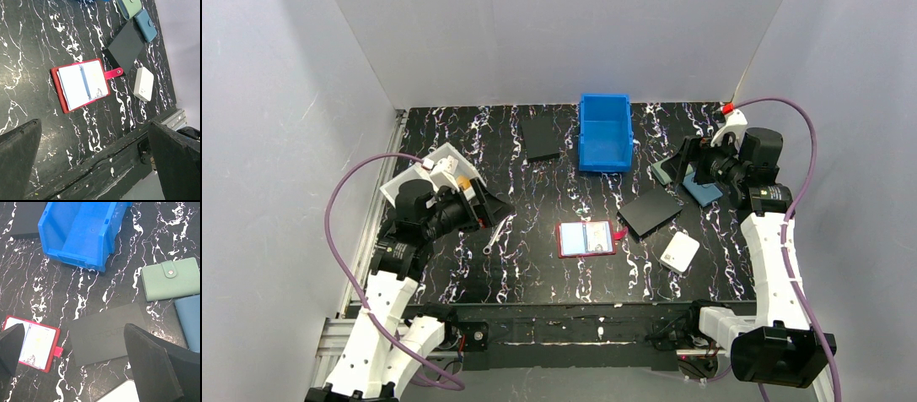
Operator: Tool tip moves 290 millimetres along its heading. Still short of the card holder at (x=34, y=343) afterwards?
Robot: no
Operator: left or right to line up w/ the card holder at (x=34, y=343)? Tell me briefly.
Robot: Should be left.
